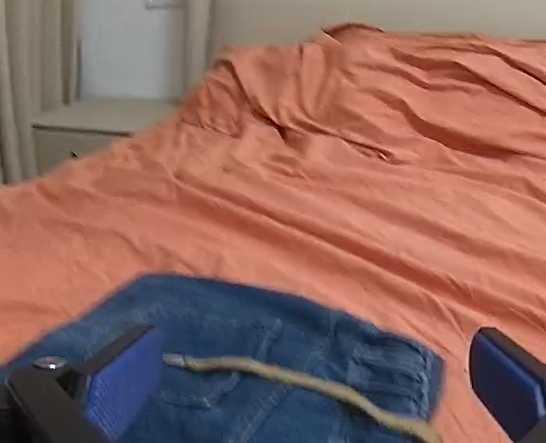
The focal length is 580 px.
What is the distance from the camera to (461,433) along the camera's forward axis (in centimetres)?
41.8

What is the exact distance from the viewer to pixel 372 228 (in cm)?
74.3

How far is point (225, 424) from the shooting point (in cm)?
36.2

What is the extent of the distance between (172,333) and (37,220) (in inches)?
13.54

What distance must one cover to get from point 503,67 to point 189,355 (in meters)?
0.901

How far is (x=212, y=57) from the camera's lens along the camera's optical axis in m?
1.579

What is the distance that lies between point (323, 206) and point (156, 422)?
488 mm

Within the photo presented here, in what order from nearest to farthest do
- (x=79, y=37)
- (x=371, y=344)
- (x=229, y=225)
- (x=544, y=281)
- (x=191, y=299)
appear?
1. (x=371, y=344)
2. (x=191, y=299)
3. (x=544, y=281)
4. (x=229, y=225)
5. (x=79, y=37)

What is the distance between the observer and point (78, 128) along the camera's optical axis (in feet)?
5.209

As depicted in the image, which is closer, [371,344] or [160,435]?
[160,435]

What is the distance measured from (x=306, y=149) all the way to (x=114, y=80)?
1.134 metres

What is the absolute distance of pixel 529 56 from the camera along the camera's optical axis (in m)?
1.088

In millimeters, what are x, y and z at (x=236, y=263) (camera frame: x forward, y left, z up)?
(657, 41, -47)

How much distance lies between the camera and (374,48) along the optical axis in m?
1.180

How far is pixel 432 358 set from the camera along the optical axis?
43.9cm

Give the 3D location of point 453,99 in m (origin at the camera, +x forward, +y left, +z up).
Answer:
(1.074, -0.347, 0.235)

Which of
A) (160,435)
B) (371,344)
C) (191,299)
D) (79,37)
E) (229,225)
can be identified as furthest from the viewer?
(79,37)

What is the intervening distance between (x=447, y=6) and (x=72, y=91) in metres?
1.247

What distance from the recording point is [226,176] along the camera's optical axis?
0.926 metres

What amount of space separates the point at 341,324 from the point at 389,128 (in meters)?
0.657

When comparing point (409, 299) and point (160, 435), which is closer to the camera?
point (160, 435)

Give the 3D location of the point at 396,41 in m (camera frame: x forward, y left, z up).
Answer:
(1.217, -0.267, 0.394)

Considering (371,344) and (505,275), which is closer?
(371,344)
